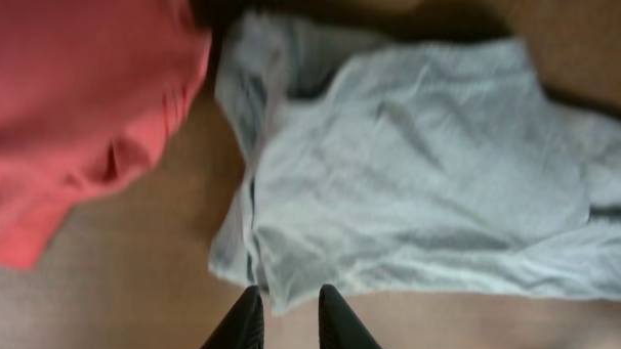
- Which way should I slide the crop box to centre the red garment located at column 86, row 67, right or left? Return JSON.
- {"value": "left"}
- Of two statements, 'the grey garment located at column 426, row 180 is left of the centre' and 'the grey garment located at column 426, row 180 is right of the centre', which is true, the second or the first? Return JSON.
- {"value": "the second"}
